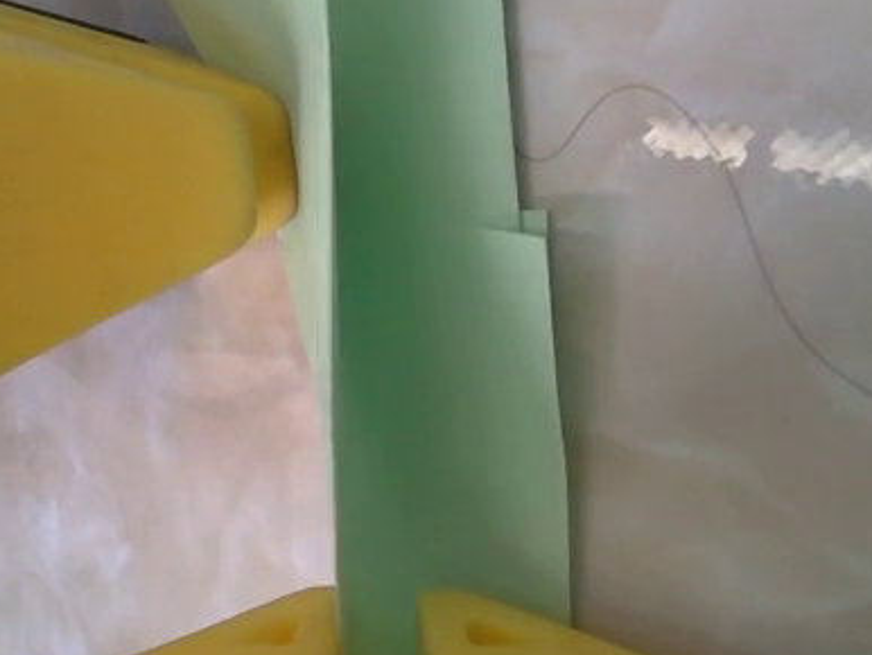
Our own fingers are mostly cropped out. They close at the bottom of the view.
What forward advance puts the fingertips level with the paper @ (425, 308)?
1.2 cm

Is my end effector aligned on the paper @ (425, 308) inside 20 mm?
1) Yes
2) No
2

